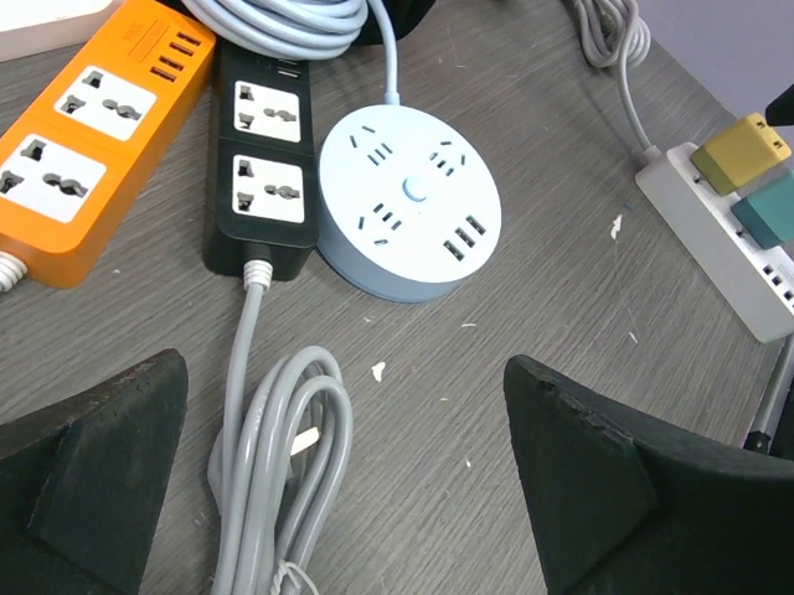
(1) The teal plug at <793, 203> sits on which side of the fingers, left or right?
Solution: Right
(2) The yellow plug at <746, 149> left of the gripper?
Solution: No
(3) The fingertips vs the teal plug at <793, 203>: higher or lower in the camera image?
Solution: Lower
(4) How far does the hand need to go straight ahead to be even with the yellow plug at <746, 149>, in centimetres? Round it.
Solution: 24 cm
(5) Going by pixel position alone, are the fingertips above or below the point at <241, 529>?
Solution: Above
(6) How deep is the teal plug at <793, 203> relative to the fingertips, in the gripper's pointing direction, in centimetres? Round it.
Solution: 20 cm
